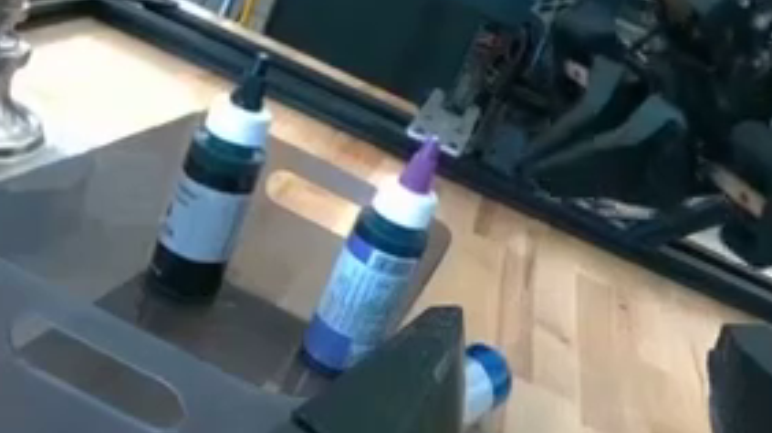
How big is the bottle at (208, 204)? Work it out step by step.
Real size ≈ 12.7 cm
Endpoints: (176, 297), (260, 56)
Apparent size = √((260 − 176)² + (297 − 56)²) = 255 px
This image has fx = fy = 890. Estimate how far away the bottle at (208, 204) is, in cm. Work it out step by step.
Distance = focal length × real size / apparent size = 890 × 12.7 / 255 = 44.3 cm
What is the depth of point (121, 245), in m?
0.418
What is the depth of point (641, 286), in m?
0.723
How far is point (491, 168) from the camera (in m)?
0.753
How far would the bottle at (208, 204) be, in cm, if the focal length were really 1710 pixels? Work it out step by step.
Distance = focal length × real size / apparent size = 1710 × 12.7 / 255 = 85.2 cm
